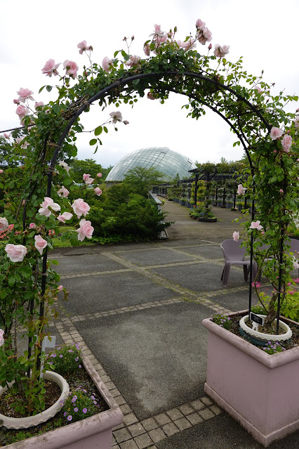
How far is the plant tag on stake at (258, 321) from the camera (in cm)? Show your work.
Edge pixels: (257, 314), (253, 329)
Actual span: about 14.6 cm
Span in pixels = sqrt((257 - 253)^2 + (329 - 314)^2) = 16 px
Focal length: about 310 px
Distance from the camera = focal length * actual span / span in pixels = 310 * 14.6 / 16 = 282.9 cm
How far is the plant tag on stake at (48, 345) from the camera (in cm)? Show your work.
Edge pixels: (44, 336), (42, 377)
Actual span: about 27.8 cm
Span in pixels = sqrt((44 - 42)^2 + (377 - 336)^2) = 41 px
Distance from the camera = focal length * actual span / span in pixels = 310 * 27.8 / 41 = 210.2 cm
